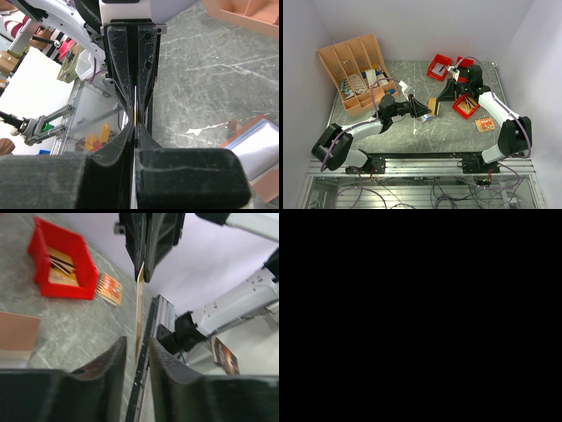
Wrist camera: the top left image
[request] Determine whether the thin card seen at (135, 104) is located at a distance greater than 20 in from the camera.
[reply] no
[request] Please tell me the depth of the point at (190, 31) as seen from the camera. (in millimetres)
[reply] 582
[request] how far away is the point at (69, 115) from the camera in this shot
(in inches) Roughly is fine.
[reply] 35
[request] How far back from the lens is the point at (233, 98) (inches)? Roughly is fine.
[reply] 15
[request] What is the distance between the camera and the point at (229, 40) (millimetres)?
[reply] 458
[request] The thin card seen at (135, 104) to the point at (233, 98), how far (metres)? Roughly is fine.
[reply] 0.27
